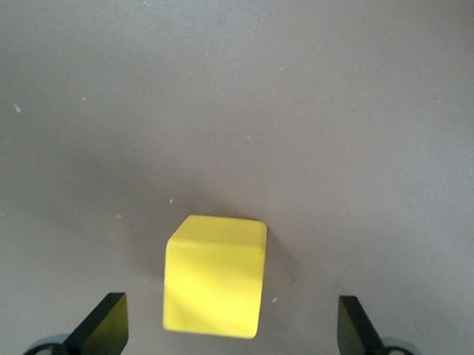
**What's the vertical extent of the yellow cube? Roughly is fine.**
I'd say 0.05 m.

